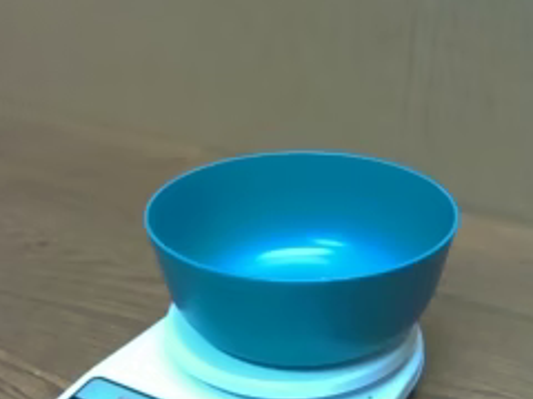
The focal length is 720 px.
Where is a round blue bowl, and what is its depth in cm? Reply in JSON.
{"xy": [300, 236], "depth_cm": 46.9}
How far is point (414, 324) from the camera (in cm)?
39.3
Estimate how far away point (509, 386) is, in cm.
42.5
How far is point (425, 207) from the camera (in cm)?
42.9
